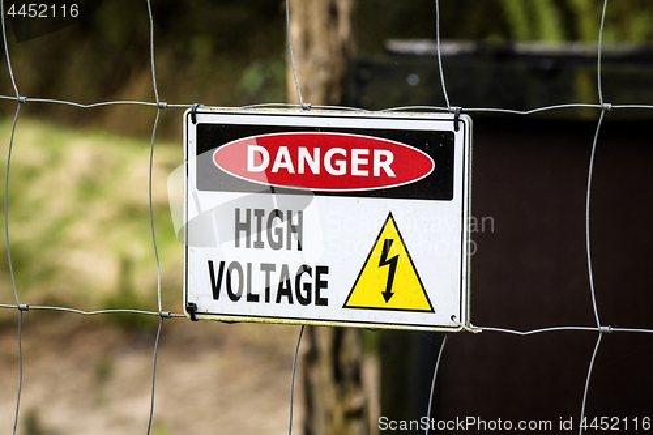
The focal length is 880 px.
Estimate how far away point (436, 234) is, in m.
0.920
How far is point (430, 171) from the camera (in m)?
0.916
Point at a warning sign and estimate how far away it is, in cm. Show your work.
Position in the image: (327, 217)
Endpoints: (186, 207), (468, 230)
Apparent size = sqrt((468 - 186)^2 + (230 - 207)^2) = 283 px
Actual size: about 29.8 cm
Depth = focal length * actual size / apparent size = 880 * 29.8 / 283 = 92.7 cm
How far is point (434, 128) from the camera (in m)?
0.914
